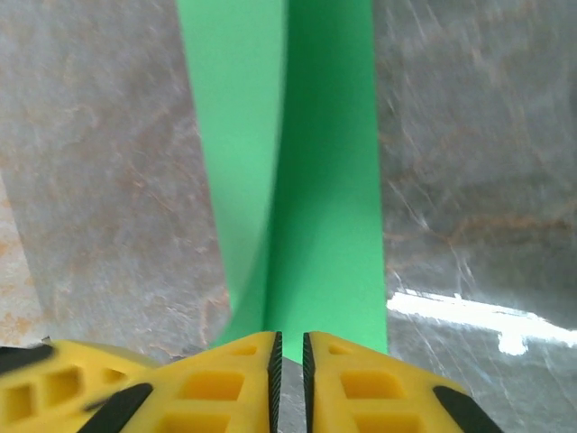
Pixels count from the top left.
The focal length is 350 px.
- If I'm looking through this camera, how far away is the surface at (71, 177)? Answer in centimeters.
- 32.5 cm
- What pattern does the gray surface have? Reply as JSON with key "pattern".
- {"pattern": "marbled"}
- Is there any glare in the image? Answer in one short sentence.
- Yes, there is a bright white reflection on the shiny surface at the lower right.
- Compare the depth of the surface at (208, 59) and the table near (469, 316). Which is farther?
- The surface at (208, 59)
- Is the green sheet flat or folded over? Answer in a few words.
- Folded over
